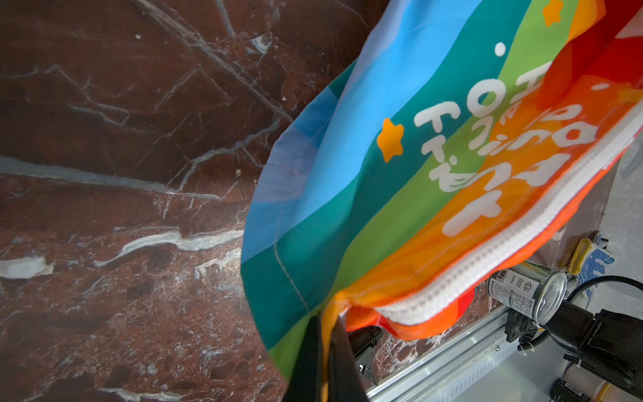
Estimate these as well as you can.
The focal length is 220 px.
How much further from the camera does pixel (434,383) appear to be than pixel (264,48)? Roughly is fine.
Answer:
approx. 205 mm
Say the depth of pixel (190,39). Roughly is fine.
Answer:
approx. 131 mm
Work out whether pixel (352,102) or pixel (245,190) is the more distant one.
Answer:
pixel (245,190)
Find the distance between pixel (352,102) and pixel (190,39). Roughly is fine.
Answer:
approx. 102 mm
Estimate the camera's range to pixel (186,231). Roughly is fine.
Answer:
approx. 153 mm
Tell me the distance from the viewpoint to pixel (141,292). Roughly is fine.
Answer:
approx. 150 mm
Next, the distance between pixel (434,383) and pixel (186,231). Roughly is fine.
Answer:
approx. 417 mm
